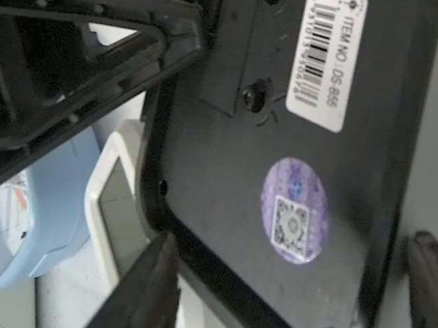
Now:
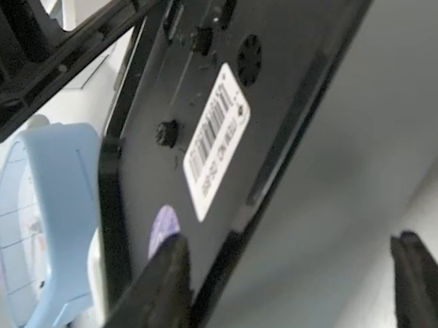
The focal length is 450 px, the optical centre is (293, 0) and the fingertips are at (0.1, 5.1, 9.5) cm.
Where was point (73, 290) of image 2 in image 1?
[54, 242]
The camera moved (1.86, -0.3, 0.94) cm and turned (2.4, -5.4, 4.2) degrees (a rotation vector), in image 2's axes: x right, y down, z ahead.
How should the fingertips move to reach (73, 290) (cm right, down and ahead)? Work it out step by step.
Match in image 1: (54, 242)
Lens distortion: small
Without the rotation = (54, 242) rotated by (-2.4, 5.4, -4.2) degrees = (119, 271)
Shift in x = 119 - 73 = 46 px
Pixels from centre = 119 - 293 = -174 px
Depth = (focal length × move right - pixels from centre × move ahead) / shift = (450 × 1.86 - (-174) × 0.94) / 46 = (837 - (-163.56)) / 46 = 1000.56 / 46 = 21.8 cm
Right of the camera ≈ -10.6 cm
Down from the camera ≈ 13.2 cm
Offset = (right, down, depth) - fingertips = (-10.6, 13.2, 21.8) - (0.1, 5.1, 9.5) = (-10.7, 8.1, 12.3) cm
Is that point where the fingertips would close? no
